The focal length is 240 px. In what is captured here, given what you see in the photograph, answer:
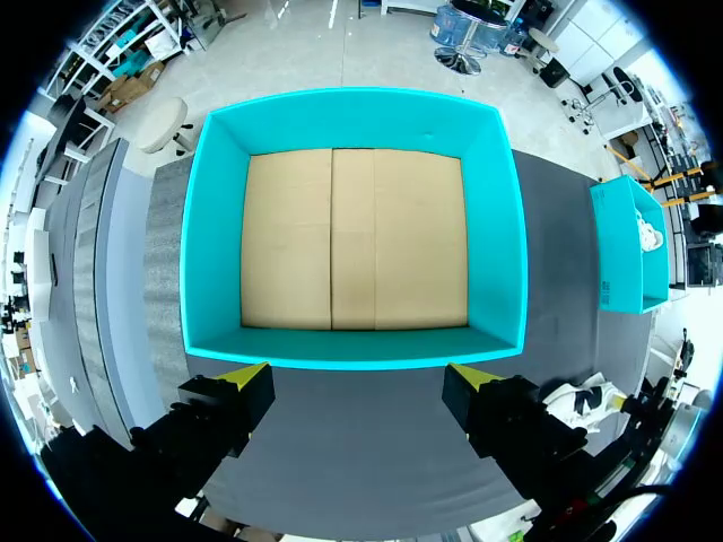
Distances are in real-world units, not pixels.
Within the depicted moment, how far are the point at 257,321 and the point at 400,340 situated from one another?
0.216 metres

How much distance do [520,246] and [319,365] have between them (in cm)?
23.7

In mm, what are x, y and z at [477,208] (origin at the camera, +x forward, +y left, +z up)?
(306, -170, 99)

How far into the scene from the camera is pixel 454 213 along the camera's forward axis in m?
0.343

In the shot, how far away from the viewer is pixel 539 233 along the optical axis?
346mm

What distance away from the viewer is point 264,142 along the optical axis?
0.307 meters

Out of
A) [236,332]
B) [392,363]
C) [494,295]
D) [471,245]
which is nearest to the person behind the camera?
[392,363]

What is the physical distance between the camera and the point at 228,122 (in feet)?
0.778

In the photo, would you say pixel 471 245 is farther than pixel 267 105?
Yes

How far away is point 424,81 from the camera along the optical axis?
1.168 ft

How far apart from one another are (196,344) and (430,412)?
14.39 inches

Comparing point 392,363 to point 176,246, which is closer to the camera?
point 392,363

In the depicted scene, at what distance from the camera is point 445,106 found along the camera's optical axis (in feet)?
0.732

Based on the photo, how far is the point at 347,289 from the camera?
1.120ft

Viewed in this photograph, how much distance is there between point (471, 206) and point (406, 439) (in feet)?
1.329

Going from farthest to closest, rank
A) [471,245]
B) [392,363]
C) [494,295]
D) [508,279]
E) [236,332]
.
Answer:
[471,245]
[236,332]
[494,295]
[508,279]
[392,363]

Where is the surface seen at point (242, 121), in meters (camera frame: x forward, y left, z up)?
(0.242, 0.157, 0.209)

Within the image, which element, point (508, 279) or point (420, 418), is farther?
point (420, 418)

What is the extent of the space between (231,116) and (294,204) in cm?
16.7

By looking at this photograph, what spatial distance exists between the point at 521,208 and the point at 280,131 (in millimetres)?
327

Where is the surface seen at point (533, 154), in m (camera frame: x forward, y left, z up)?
(0.350, -0.363, 0.256)

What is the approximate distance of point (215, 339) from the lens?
0.837ft

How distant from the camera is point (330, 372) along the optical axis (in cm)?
34.5
